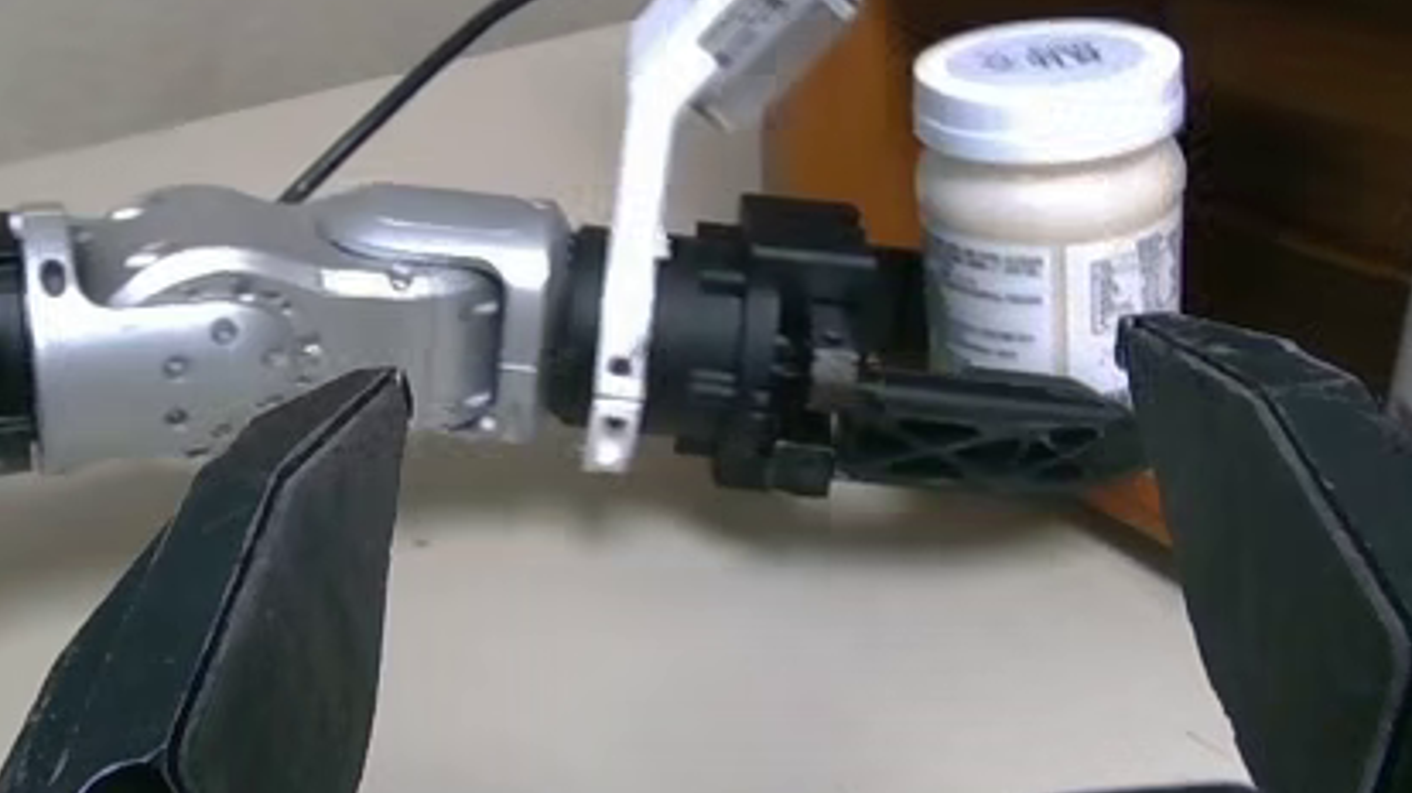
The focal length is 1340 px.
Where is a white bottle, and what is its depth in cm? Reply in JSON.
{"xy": [1047, 121], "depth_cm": 26.5}
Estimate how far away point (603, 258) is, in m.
0.28
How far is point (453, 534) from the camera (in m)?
0.32
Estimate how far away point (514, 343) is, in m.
0.28
